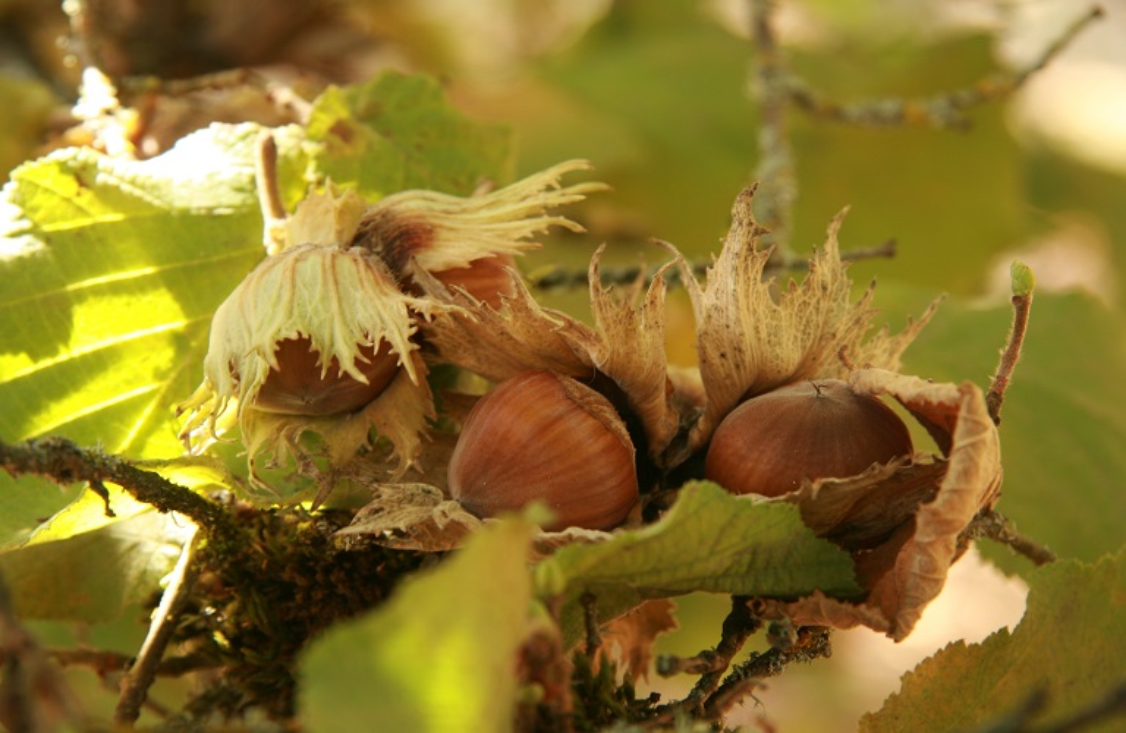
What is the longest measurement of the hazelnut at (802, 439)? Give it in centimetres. The longest measurement of the hazelnut at (802, 439) is around 1.6 cm.
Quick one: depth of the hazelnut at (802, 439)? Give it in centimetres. The distance from the camera to the hazelnut at (802, 439) is 13.9 cm.
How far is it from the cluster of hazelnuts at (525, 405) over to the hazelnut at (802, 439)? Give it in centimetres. The segment joining the cluster of hazelnuts at (525, 405) and the hazelnut at (802, 439) has a length of 2.3 cm.
